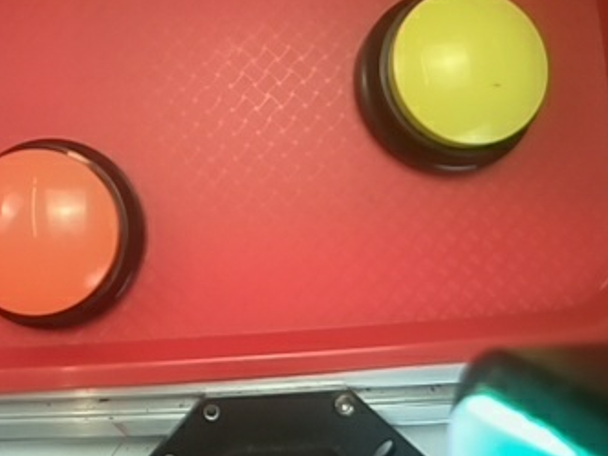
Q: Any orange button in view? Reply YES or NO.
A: YES
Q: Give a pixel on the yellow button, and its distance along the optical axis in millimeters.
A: [464, 74], 264 mm
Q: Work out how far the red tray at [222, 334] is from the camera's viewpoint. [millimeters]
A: 282 mm
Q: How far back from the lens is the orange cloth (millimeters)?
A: Not in the image
